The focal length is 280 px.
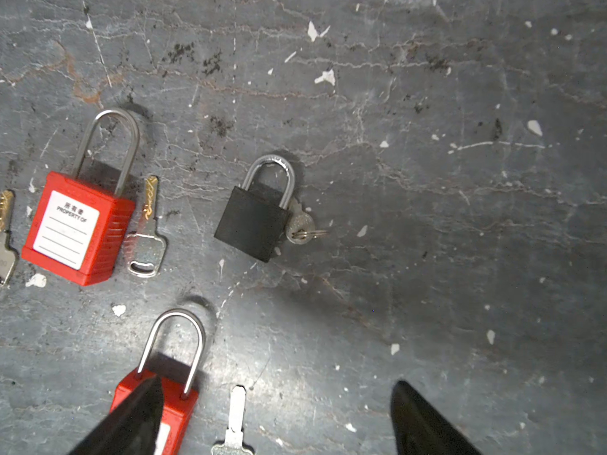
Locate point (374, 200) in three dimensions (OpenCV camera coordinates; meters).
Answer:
(0.038, -0.014, 0.159)

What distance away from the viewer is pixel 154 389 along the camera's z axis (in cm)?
8.1

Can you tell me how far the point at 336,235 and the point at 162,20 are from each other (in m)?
0.148

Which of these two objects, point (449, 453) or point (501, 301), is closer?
point (449, 453)

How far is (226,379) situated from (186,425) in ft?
0.093

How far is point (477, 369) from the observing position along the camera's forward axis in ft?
0.531

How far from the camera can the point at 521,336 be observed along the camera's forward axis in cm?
16.3

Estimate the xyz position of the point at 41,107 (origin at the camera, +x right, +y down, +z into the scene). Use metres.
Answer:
(-0.152, -0.066, 0.151)

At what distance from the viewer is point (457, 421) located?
0.530ft

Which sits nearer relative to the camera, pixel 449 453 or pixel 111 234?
pixel 449 453

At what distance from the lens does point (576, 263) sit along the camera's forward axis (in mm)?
164

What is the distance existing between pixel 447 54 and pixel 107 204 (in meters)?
0.192

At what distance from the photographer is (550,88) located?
0.163 m

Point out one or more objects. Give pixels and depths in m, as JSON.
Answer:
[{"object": "black padlock", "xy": [251, 223], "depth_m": 0.145}, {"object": "loose key", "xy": [235, 437], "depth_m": 0.155}, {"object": "ringed key", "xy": [300, 228], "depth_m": 0.155}]

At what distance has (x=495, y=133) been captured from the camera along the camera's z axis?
0.162 m

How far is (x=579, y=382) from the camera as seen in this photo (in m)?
0.164

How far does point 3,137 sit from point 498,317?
0.965 ft

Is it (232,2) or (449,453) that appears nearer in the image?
(449,453)
